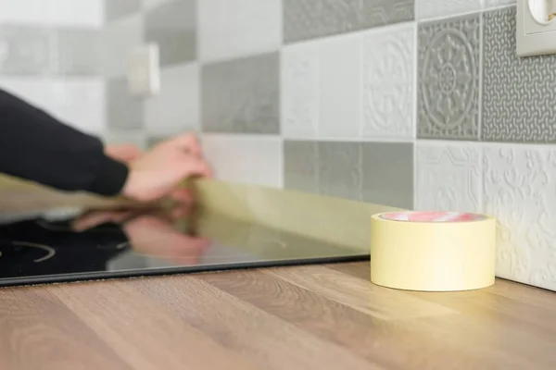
(1) wondering how long the light switch at (144, 71) is
In millimetres, please. Digits only.
Solution: 74
(2) Give me the depth of the textured tile at (449, 79). In millimetres, please. Digits only.
Solution: 1051
(3) What's the straight distance from the roll of masking tape at (433, 251) over to the white tile at (389, 82) (millimetres)? Digits only.
Solution: 226
(4) Which one's further back, the light switch at (144, 71) or the roll of masking tape at (433, 251)?
Solution: light switch
(5) What length does the roll of masking tape at (433, 251) have (millimetres)? Digits only.
Solution: 97
(6) Length of the white tile at (389, 82) (millimetres)? Digits only.
Solution: 101
